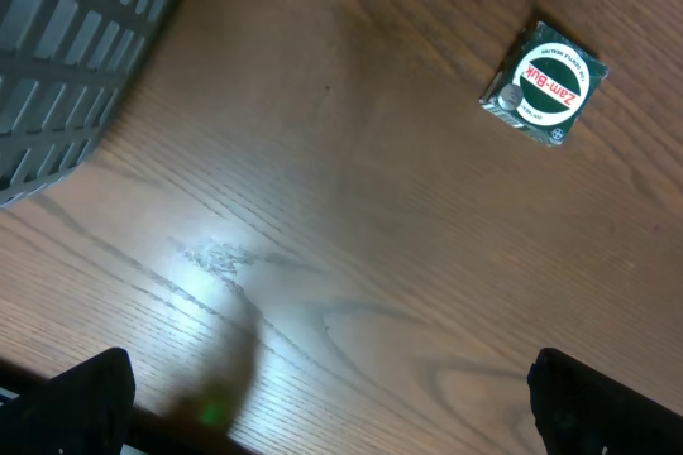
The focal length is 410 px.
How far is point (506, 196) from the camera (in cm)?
32.9
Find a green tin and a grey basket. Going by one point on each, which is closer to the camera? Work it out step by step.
Green tin: pixel (548, 77), depth ≈ 28.6 cm
Grey basket: pixel (28, 61), depth ≈ 15.7 cm
Compare the depths: 15.7 < 28.6
Closer to the camera: grey basket
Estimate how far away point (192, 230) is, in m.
0.33
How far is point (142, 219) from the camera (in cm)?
32.4
